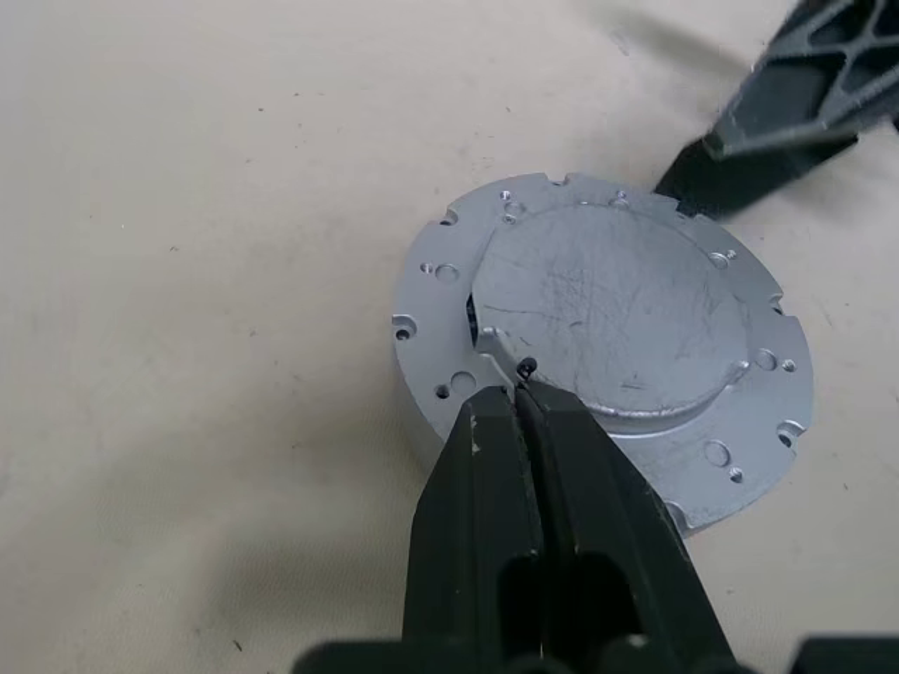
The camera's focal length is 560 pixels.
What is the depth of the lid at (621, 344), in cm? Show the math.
Physical size ≈ 9.1 cm
Edge pixels: (406, 258), (811, 421)
Size in the image = √((811 − 406)² + (421 − 258)²) = 437 px
Depth = focal length × physical size ÷ size in the image = 560 × 9.1 ÷ 437 = 11.7 cm
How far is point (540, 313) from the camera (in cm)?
11.3
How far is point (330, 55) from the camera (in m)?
0.195
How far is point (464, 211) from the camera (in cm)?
13.2
